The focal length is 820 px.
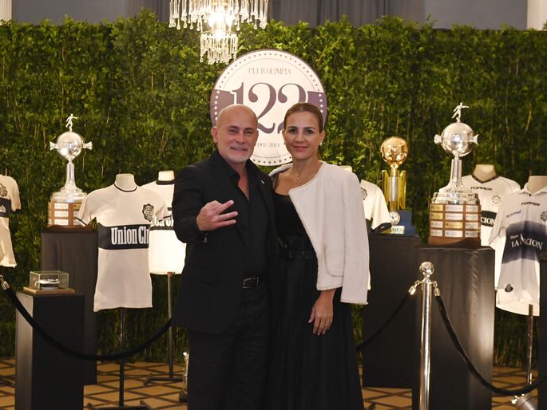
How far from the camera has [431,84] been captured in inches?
263

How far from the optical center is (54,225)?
570 centimetres

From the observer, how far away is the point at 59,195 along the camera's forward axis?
5731 millimetres

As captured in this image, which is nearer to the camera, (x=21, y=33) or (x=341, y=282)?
(x=341, y=282)

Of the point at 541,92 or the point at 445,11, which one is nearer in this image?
the point at 541,92

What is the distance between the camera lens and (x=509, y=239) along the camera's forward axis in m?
5.53

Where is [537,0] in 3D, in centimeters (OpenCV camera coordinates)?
(247, -192, 769)

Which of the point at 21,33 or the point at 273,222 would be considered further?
the point at 21,33

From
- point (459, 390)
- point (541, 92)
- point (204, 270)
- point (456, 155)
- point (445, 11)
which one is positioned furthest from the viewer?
point (445, 11)

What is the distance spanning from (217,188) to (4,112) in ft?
13.8

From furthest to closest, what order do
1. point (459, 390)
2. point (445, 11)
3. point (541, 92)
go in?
point (445, 11) → point (541, 92) → point (459, 390)

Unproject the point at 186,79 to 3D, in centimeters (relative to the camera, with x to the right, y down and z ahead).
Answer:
(-71, -103, 672)

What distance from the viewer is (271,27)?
673 cm

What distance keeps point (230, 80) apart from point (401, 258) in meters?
2.12

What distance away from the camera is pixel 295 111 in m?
3.24

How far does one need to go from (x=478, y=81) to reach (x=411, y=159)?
2.73 ft

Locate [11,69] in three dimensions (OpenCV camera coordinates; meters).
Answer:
(-2.15, -1.11, 6.70)

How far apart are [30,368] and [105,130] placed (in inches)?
120

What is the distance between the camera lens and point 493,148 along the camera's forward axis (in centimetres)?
668

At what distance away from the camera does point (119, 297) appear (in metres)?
5.48

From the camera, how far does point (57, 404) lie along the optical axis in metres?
3.98

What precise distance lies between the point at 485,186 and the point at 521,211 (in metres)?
0.72

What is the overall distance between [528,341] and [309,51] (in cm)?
285
